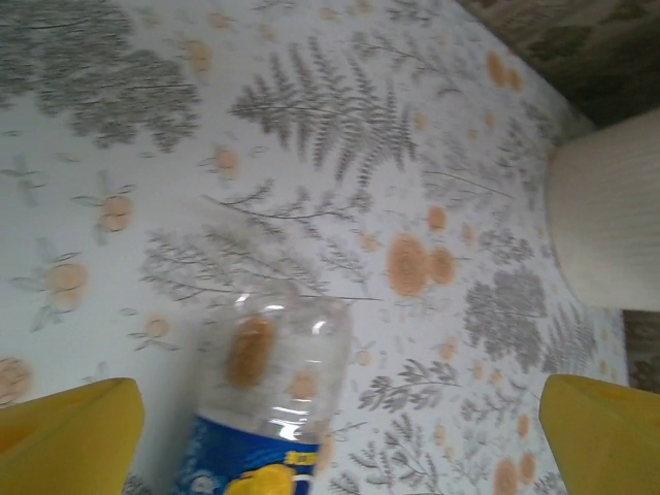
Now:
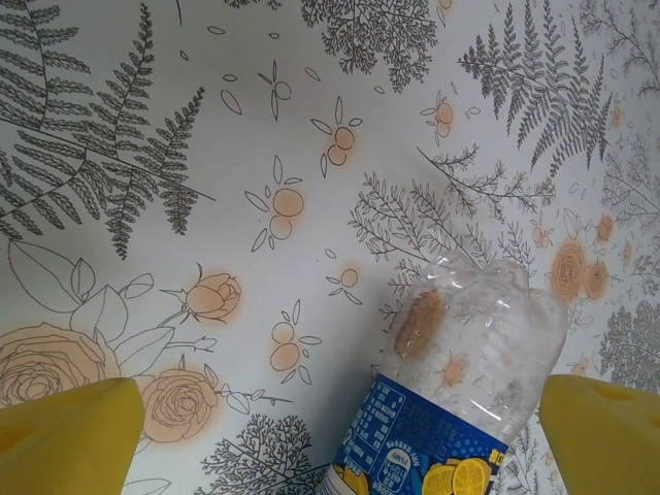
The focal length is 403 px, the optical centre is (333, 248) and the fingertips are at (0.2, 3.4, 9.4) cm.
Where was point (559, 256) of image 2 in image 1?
[393, 254]
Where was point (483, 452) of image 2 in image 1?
[278, 457]
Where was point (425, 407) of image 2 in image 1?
[219, 431]
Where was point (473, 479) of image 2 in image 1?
[272, 484]
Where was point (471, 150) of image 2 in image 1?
[265, 183]
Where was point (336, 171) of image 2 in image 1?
[116, 237]
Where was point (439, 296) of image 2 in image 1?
[266, 320]
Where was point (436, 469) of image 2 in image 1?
[234, 485]
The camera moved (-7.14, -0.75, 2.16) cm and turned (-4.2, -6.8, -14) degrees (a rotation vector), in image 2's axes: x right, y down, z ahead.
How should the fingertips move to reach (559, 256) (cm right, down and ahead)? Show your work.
Match in image 1: (393, 254)
Lens distortion: small
With the camera's turn undone = (393, 254) rotated by (4.2, 6.8, 14) degrees = (443, 245)
Disparity in x = 443 - 559 = -116 px
Pixels from centre = 443 - 333 = 110 px
Depth = (focal length · move right - pixels from centre · move ahead) / disparity = (403 · (-7.14) - 110 · 2.16) / (-116) = (-2877.42 - 237.6) / (-116) = -3115.02 / (-116) = 26.9 cm
Right of the camera = (x - centre x) · depth / focal length = (559 - 333) · 26.9 / 403 = 15.1 cm
Down from the camera = (y - centre y) · depth / focal length = (256 - 248) · 26.9 / 403 = 0.5 cm
Offset = (right, down, depth) - fingertips = (15.1, 0.5, 26.9) - (0.2, 3.4, 9.4) = (14.9, -2.9, 17.5) cm
Between the fingers? no
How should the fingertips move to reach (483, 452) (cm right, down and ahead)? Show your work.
Match in image 1: (278, 457)
Lens distortion: small
With the camera's turn undone = (278, 457) rotated by (4.2, 6.8, 14) degrees = (284, 406)
Disparity in x = 284 - 483 = -199 px
Pixels from centre = 284 - 333 = -49 px
Depth = (focal length · move right - pixels from centre · move ahead) / disparity = (403 · (-7.14) - (-49) · 2.16) / (-199) = (-2877.42 - (-105.84)) / (-199) = -2771.58 / (-199) = 13.9 cm
Right of the camera = (x - centre x) · depth / focal length = (483 - 333) · 13.9 / 403 = 5.2 cm
Down from the camera = (y - centre y) · depth / focal length = (452 - 248) · 13.9 / 403 = 7.0 cm
Offset = (right, down, depth) - fingertips = (5.2, 7.0, 13.9) - (0.2, 3.4, 9.4) = (5.0, 3.6, 4.5) cm
Between the fingers? no
